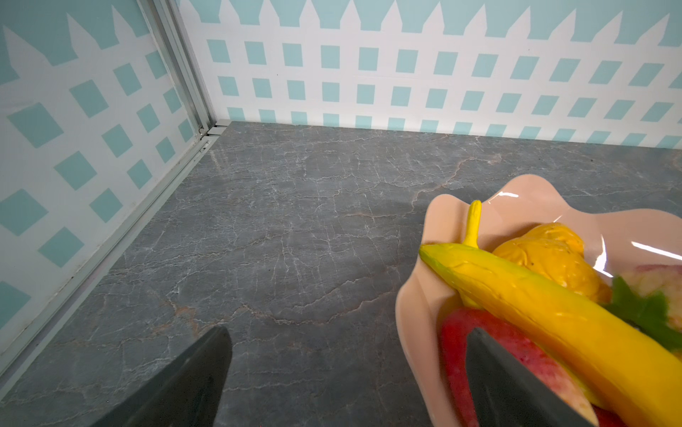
Prompt: Was the camera aimed too far right to have the red strawberry located at (453,333) centred?
Response: no

Prompt: Sweeping left in the camera image, does the gripper travel toward or away from the banana located at (554,314)?
Response: away from

